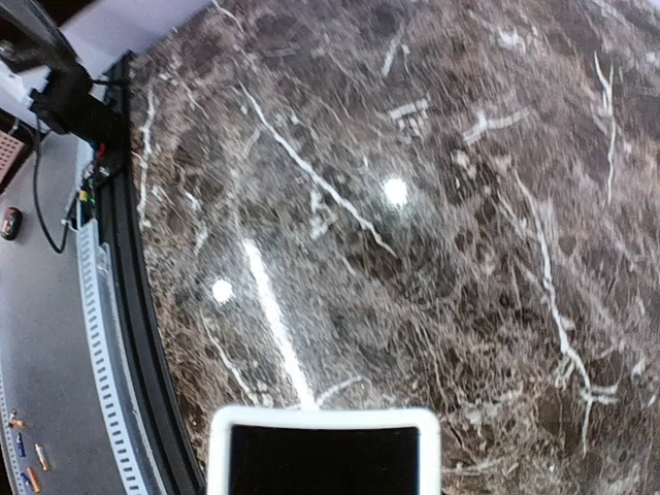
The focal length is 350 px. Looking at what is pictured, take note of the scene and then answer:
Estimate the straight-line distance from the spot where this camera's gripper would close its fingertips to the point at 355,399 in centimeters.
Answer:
17.2

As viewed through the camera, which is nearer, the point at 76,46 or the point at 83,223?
the point at 83,223

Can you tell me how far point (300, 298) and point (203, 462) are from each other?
18.5 cm

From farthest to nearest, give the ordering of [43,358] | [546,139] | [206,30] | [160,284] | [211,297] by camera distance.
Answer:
1. [206,30]
2. [43,358]
3. [160,284]
4. [211,297]
5. [546,139]

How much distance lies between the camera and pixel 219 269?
0.324 m

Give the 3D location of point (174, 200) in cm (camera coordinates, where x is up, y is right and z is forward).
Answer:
(5.3, -16.2, 37.0)

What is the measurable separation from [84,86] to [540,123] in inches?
20.97

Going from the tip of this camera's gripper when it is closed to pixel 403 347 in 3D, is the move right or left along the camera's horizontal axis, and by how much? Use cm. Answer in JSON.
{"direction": "right", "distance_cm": 6.2}

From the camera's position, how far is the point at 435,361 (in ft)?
0.786

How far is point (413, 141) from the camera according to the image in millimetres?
291

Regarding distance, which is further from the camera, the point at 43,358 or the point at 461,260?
the point at 43,358

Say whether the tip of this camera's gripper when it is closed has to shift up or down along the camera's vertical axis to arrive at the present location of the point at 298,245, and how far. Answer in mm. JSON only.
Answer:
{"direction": "up", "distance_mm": 54}

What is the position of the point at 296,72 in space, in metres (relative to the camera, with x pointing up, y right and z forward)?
(0.196, -0.026, 0.361)

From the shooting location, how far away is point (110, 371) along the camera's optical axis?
0.340 m

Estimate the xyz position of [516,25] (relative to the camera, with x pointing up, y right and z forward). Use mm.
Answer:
(237, 209, 285)

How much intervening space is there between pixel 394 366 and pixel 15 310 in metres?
0.631

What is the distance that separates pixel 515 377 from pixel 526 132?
20.0cm

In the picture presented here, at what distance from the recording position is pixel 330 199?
0.303m

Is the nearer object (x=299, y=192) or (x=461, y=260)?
(x=461, y=260)

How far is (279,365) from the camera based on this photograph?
27.9 cm

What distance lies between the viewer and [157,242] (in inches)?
14.29

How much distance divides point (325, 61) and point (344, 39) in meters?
0.038

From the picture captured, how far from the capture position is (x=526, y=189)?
247mm

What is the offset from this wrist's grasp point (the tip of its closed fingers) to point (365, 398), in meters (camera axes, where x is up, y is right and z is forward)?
(-0.062, 0.034, 0.156)

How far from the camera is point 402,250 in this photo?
0.886 feet

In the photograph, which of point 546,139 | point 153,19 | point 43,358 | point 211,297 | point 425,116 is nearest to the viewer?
point 546,139

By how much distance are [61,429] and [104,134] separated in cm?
42.6
